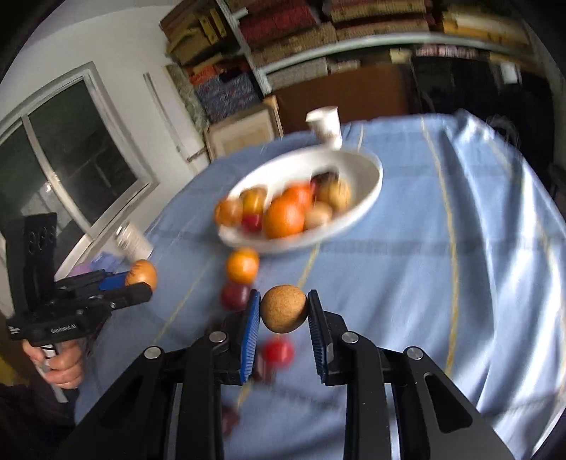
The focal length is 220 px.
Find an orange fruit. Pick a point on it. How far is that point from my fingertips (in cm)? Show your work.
Where the fingertips would meet: pixel (286, 301), depth ~ 12.9 cm
Orange fruit: pixel (242, 264), depth ~ 23.9 cm
Forward = object depth - fingertip depth = 23.9 - 12.9 = 11.0 cm
Right of the fingertips ~ -4.7 cm
Down from the fingertips ~ -1.1 cm
Total distance = sqrt(forward**2 + right**2 + down**2) = sqrt(11.0**2 + (-4.7)**2 + (-1.1)**2) = 12.0 cm
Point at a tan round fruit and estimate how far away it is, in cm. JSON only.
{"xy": [283, 310], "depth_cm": 10.7}
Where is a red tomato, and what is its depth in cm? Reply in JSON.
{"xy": [278, 352], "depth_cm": 16.1}
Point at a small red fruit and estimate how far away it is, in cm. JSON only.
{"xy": [234, 296], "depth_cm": 20.7}
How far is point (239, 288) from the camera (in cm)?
21.2
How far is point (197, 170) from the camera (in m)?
1.572
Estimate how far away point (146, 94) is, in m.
1.062
